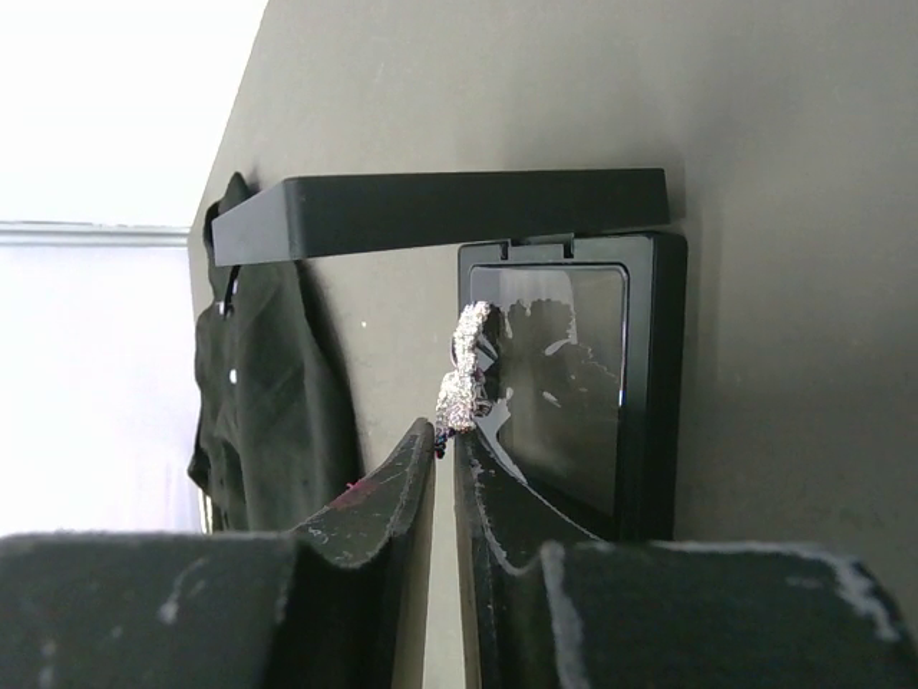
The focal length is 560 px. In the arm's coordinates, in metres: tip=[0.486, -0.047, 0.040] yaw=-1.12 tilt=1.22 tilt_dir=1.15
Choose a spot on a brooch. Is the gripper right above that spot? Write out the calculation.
Brooch: at (468, 368)
Spot straight below the gripper: (507, 418)
Error right in the image ≈ 0.011 m (measured parallel to the ground, though from here the point appears left of the landing spot)
Error up in the image ≈ 0.017 m
Image right, in the arm's axes = (cos(yaw), sin(yaw)) = (cos(-1.12), sin(-1.12)) = (0.436, -0.900)
Image up, in the arm's axes = (-sin(yaw), cos(yaw)) = (0.900, 0.436)
Move = error right · image right + error up · image up = 0.011 · (0.436, -0.900) + 0.017 · (0.900, 0.436) = (0.020, -0.002) m
Target = tip + move = (0.486, -0.047) + (0.020, -0.002) = (0.506, -0.049) m
Length of the move = √(0.020² + (-0.002)²) = 0.02010 m
Lined up (within 0.02 m)? 0.02010 ≥ 0.02, so no
